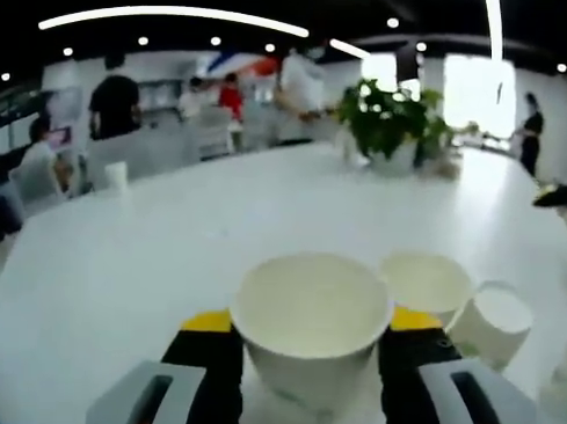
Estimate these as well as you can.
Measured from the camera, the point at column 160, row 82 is 3.85 m away.
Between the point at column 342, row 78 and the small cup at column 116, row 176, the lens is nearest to the small cup at column 116, row 176.
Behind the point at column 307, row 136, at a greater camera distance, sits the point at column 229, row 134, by 1.26 m.
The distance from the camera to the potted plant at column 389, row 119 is 0.61 m.
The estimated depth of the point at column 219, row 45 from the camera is 4.35 m.
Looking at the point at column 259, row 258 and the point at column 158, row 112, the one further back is the point at column 158, row 112.
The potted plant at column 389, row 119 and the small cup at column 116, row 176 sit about 0.79 m from each other.
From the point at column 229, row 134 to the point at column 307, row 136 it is 1.55 m.
